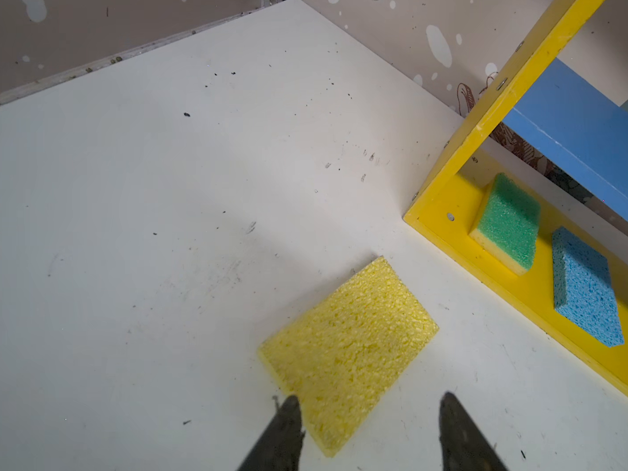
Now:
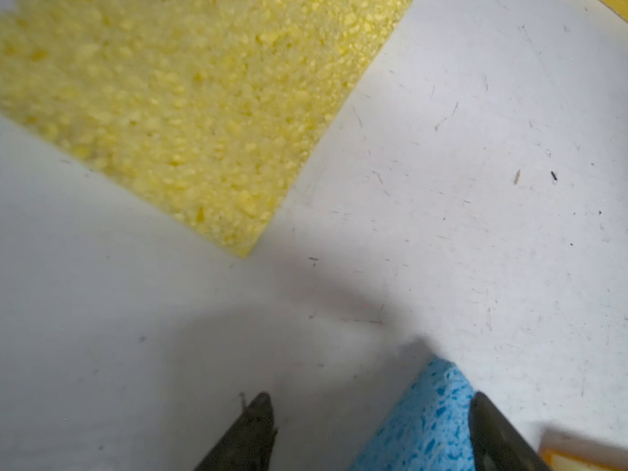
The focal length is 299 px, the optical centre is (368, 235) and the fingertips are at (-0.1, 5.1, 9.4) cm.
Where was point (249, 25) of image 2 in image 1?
[361, 338]
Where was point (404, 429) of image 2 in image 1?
out of view
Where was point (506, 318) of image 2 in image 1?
out of view
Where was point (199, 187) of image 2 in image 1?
[324, 412]
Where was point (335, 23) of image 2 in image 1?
[397, 341]
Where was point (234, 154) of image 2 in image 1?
[342, 399]
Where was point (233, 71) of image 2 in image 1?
[350, 359]
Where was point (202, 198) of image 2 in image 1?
[323, 419]
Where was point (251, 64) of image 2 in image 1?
[358, 357]
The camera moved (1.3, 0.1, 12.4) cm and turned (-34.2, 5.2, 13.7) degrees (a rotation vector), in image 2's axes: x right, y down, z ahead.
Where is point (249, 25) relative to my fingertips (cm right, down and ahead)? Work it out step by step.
Same point in image 1: (361, 338)
Lens distortion: small, but non-square pixels can throw off triangulation
Depth by eye ≈ 9.4 cm
Right of the camera ≈ -3.8 cm
Down from the camera ≈ -6.2 cm
Offset = (right, down, depth) - fingertips = (-3.8, -6.2, 9.4) - (-0.1, 5.1, 9.4) = (-3.7, -11.3, 0.0) cm
Between the fingers? no
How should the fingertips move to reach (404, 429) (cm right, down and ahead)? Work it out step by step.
Same point in image 1: out of view, so can't triangulate
Depth by eye ≈ 10.4 cm
Right of the camera ≈ 1.2 cm
Down from the camera ≈ 6.3 cm
Offset = (right, down, depth) - fingertips = (1.2, 6.3, 10.4) - (-0.1, 5.1, 9.4) = (1.3, 1.2, 1.0) cm
Between the fingers? maybe
